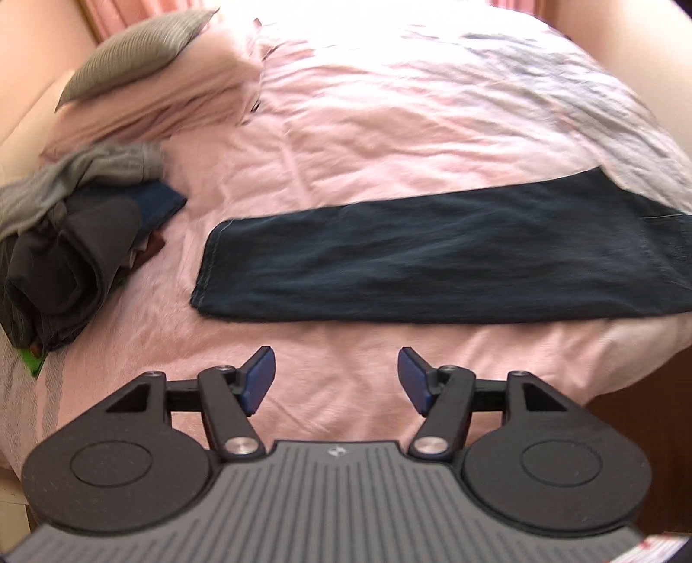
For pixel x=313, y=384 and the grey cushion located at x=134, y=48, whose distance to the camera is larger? grey cushion located at x=134, y=48
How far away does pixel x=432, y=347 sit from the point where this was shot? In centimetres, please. 35.7
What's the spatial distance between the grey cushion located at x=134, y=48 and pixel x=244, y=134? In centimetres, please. 40.5
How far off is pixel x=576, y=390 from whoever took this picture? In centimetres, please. 30.6
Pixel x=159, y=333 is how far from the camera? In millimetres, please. 410
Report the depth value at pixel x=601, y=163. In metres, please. 0.481
